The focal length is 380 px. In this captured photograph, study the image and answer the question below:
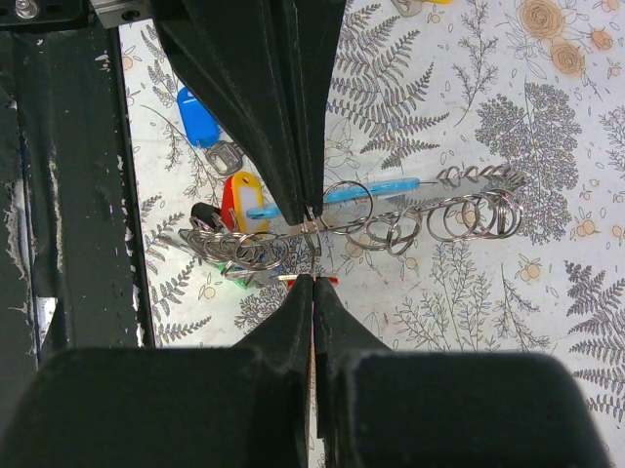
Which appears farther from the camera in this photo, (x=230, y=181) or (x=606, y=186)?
(x=606, y=186)

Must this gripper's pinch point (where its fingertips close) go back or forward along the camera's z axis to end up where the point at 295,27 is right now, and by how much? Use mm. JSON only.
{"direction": "back", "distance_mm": 52}

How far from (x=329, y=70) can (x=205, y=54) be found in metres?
0.042

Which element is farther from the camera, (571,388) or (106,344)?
(106,344)

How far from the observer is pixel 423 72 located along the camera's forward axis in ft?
0.961

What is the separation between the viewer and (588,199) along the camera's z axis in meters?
0.293

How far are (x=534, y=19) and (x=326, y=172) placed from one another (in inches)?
8.80

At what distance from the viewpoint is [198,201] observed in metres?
0.258

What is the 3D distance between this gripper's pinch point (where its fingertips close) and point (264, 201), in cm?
12.8

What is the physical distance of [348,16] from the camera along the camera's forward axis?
293 millimetres

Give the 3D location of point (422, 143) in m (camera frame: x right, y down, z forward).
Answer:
(0.079, -0.070, 0.284)

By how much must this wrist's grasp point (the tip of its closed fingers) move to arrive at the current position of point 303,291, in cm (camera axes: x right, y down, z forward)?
(-0.3, -0.2, -2.6)

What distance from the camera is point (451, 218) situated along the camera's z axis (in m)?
0.277

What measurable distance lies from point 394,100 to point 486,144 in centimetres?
7.8

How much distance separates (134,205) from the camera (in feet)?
0.830

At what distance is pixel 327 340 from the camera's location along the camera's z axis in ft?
0.278

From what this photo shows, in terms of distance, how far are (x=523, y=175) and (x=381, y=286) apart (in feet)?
0.464

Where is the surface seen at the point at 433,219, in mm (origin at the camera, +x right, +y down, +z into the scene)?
(84, -13, 276)

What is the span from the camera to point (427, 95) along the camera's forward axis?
0.290 metres

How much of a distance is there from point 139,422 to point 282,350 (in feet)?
0.159

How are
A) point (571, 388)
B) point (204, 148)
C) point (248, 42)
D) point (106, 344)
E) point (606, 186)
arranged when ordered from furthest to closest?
point (606, 186), point (204, 148), point (106, 344), point (248, 42), point (571, 388)

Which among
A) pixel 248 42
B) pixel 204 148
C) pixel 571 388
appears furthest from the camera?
pixel 204 148

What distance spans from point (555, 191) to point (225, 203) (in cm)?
24.6

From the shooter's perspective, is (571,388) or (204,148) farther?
(204,148)

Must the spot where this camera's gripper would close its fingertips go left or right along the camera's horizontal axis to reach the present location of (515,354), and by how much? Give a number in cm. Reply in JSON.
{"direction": "right", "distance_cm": 1.9}

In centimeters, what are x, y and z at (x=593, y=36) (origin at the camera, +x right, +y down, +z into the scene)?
(23.2, -16.9, 31.6)

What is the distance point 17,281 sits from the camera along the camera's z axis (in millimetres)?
234
